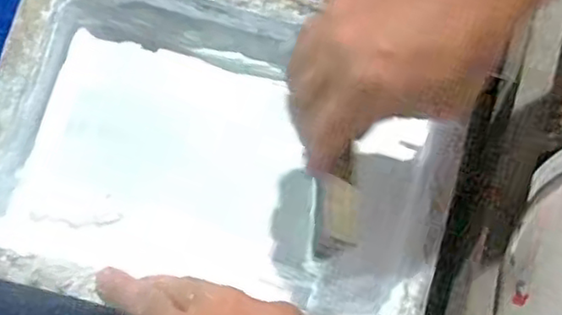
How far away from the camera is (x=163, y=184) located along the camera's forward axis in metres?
0.485

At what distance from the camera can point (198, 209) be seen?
484 millimetres

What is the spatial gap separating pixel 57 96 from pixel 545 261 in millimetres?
352

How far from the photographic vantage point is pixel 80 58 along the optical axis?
0.501 m

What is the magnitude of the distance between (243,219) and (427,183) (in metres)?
0.133

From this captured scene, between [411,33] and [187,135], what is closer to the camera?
[411,33]

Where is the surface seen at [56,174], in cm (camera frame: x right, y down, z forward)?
(-16.3, 1.2, 48.1)

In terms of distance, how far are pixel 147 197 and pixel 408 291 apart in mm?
193

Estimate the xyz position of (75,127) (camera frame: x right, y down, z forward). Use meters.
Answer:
(-0.152, -0.023, 0.490)

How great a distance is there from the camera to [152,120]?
495 millimetres

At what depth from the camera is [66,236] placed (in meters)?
0.470

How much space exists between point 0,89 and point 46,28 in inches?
2.13

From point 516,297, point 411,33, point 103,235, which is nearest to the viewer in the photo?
point 411,33

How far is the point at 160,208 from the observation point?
18.96 inches

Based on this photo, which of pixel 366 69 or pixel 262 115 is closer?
pixel 366 69

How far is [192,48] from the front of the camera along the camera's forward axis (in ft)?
1.648

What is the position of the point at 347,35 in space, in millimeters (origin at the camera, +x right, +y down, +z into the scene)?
(34, -63, 344)

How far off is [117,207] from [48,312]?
9.2 centimetres

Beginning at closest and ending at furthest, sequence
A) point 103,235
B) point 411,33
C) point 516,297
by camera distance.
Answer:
point 411,33, point 516,297, point 103,235

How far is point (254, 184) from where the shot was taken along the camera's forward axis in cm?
49.1

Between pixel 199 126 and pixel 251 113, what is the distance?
4.0 cm

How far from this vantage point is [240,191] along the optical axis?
490 millimetres

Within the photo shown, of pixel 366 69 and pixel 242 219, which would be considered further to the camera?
pixel 242 219
